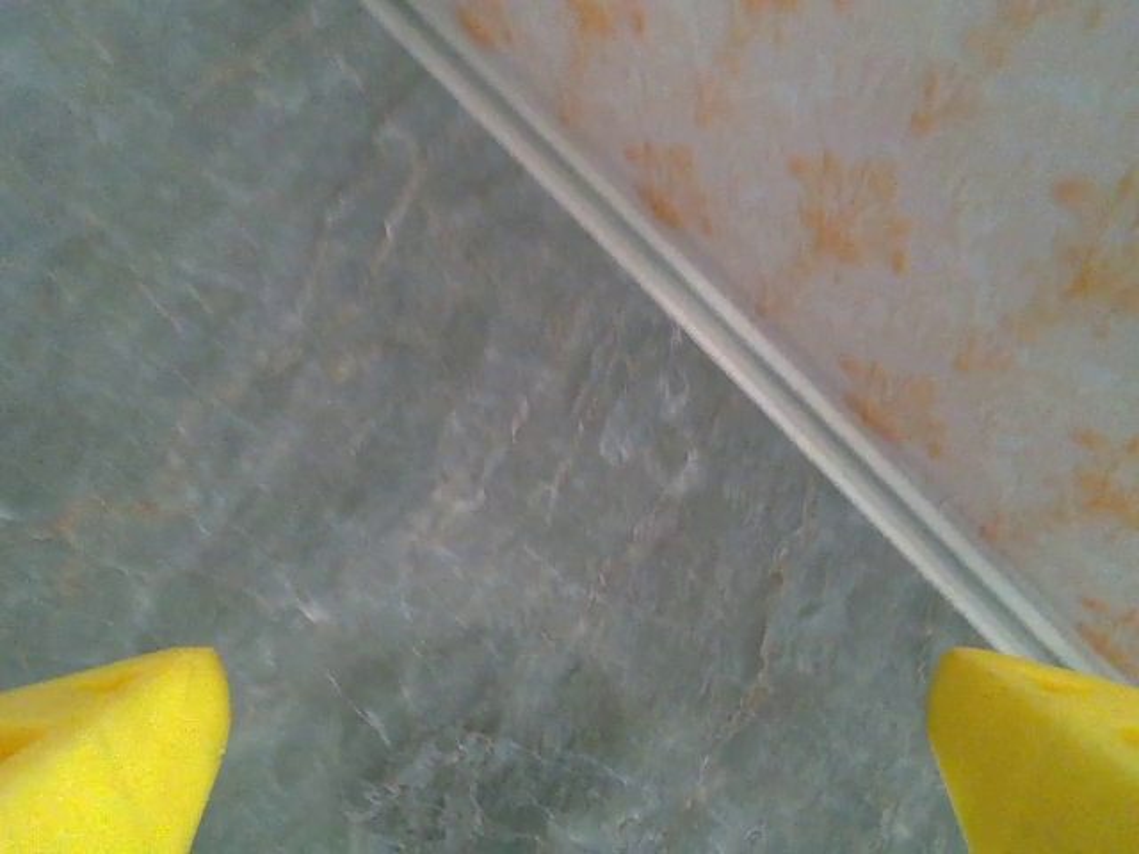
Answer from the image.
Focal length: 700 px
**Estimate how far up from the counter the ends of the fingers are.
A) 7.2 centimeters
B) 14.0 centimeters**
B

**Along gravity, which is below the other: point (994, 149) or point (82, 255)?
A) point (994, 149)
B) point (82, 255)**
B

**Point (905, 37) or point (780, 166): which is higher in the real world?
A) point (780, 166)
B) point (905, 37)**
B

